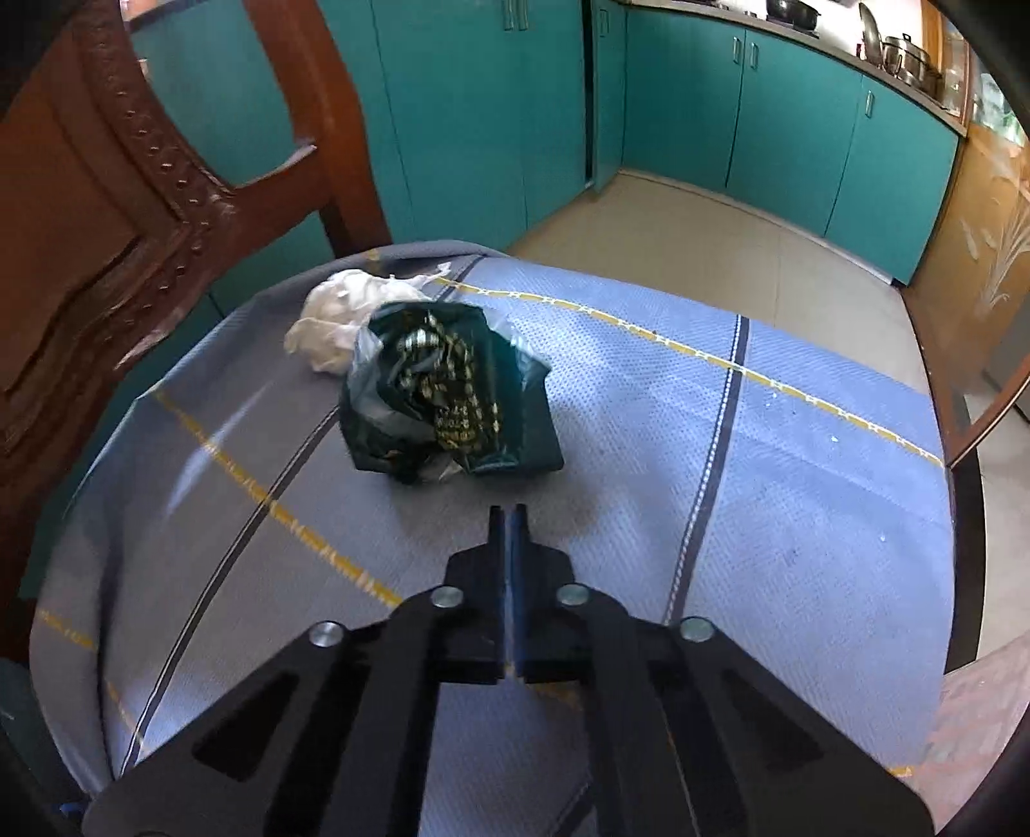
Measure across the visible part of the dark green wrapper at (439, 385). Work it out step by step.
Physical span ≈ 7.2 cm
Edges: (340, 392), (546, 378)
Span in pixels = √((546 − 340)² + (392 − 378)²) = 206 px
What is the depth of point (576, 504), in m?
0.139
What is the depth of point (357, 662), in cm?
6.4
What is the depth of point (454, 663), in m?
0.065
